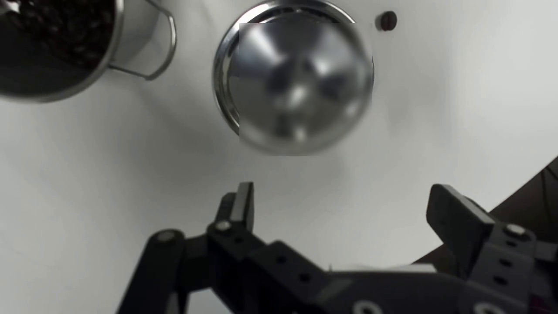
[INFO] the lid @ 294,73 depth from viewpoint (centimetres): 20
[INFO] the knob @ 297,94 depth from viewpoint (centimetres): 20
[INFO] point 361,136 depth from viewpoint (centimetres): 23
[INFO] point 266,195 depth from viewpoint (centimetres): 25
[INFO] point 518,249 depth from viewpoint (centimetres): 10
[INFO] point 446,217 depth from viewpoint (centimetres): 14
